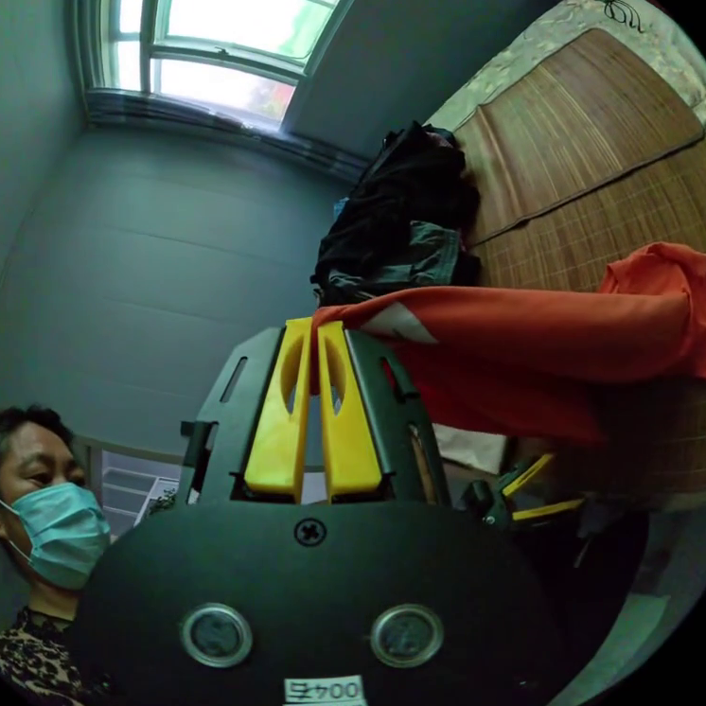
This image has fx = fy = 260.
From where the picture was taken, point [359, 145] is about 5.8 feet away.
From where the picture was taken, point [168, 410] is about 4.2 feet away.
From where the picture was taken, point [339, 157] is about 5.9 feet away.
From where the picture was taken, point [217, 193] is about 5.1 feet away.
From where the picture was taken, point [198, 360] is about 4.7 feet away.
